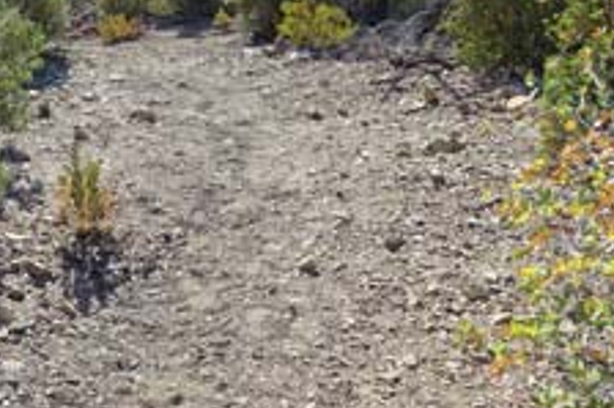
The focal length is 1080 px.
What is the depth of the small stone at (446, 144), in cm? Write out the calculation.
Edge pixels: (423, 146), (465, 143)
Actual span ~ 25.7 cm
Span in pixels = sqrt((465 - 423)**2 + (146 - 143)**2) = 42 px
Distance = focal length * actual span / span in pixels = 1080 * 25.7 / 42 = 660.9 cm
